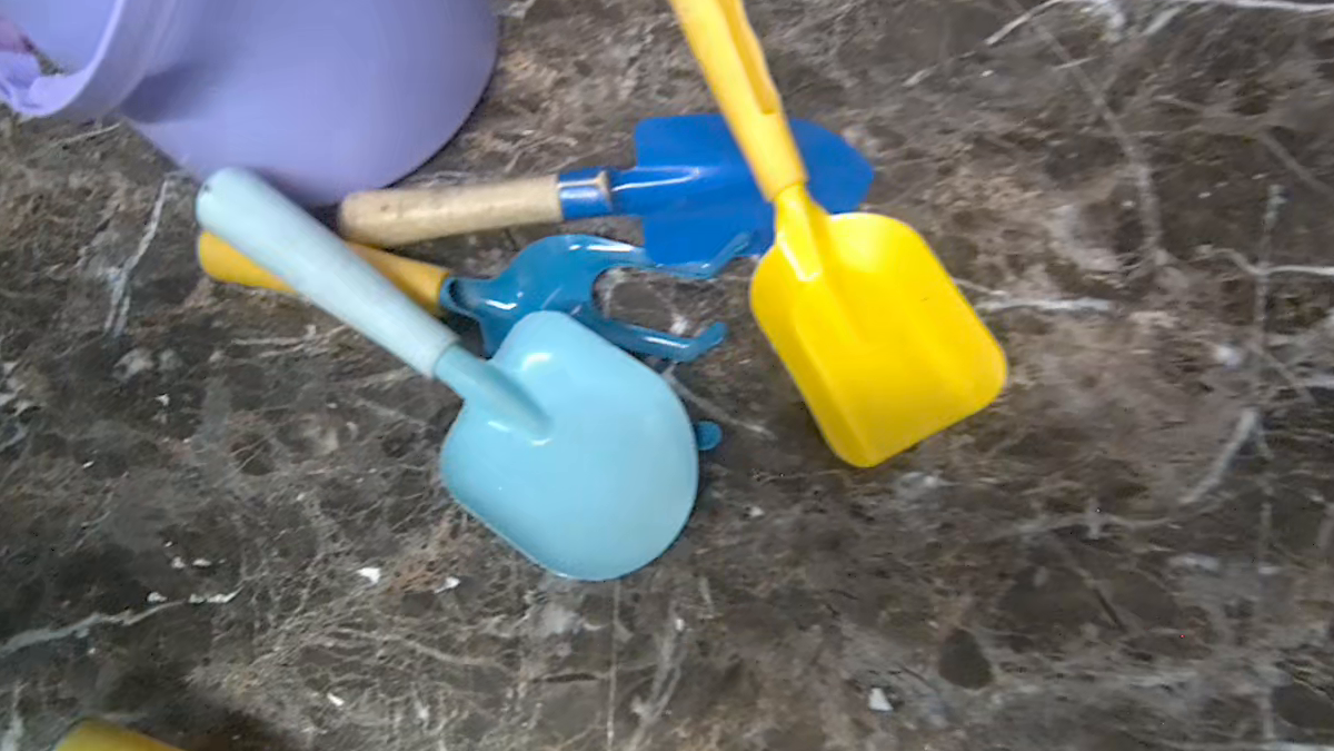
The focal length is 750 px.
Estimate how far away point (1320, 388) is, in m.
0.259
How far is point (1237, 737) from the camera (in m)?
0.228
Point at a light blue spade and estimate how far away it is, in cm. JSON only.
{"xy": [568, 458], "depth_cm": 26.7}
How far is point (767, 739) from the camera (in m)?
0.240
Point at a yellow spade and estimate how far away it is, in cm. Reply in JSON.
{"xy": [887, 347], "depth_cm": 26.7}
